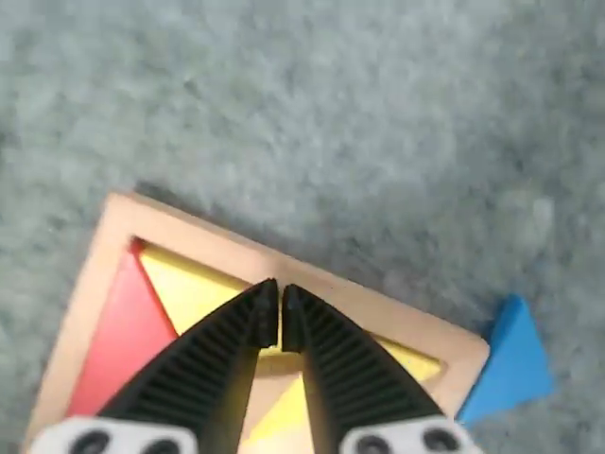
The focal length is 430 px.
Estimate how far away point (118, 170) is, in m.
0.132
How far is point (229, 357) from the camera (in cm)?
9.6
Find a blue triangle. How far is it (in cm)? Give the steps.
Position in the image: (510, 359)
Opposite edges: (488, 359), (551, 383)
Span in the image = sqrt((551 - 488)^2 + (383 - 359)^2) = 67 px
Actual span ≈ 2.2 cm
Distance from the camera = focal length * actual span / span in the image = 430 * 2.2 / 67 = 14.1 cm
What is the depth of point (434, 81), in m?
0.126
